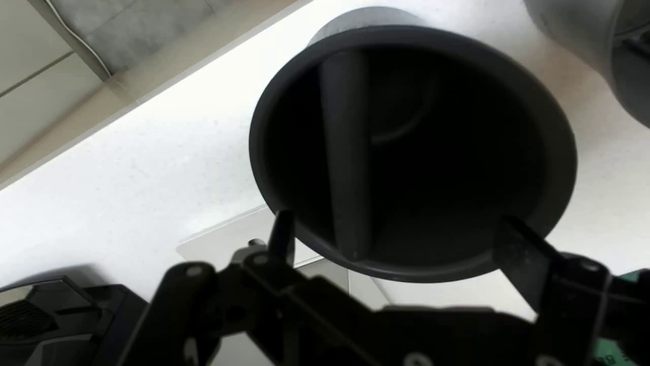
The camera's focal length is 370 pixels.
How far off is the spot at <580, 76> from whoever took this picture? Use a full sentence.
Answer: From the viewpoint of this photo, the spot at <580, 76> is 32.9cm away.
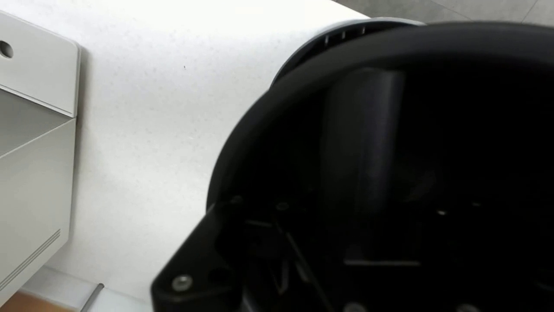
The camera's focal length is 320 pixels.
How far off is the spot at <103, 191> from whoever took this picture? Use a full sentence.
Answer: From the viewpoint of this photo, the spot at <103, 191> is 49.7cm away.
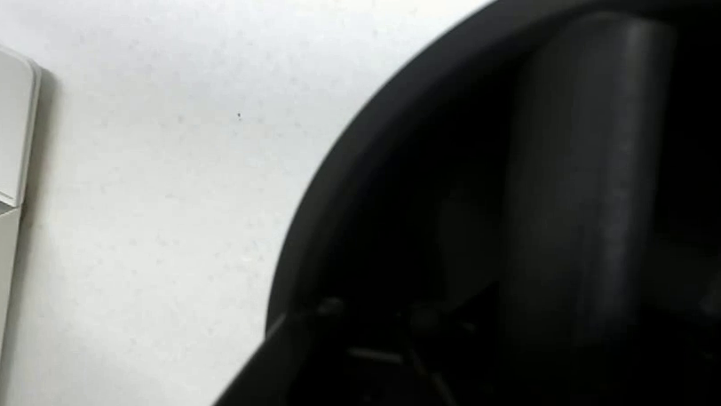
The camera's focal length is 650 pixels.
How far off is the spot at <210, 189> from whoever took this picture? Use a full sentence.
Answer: From the viewpoint of this photo, the spot at <210, 189> is 42.5cm away.
